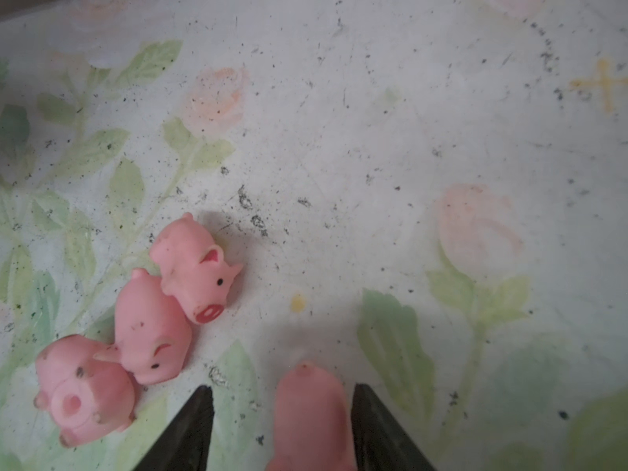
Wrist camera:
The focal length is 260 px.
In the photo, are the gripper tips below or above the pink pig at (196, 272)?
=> Below.
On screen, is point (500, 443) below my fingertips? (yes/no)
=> Yes.
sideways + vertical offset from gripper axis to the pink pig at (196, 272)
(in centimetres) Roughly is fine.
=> 3 to the left and 3 up
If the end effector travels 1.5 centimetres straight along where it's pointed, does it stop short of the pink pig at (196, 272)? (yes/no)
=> Yes.
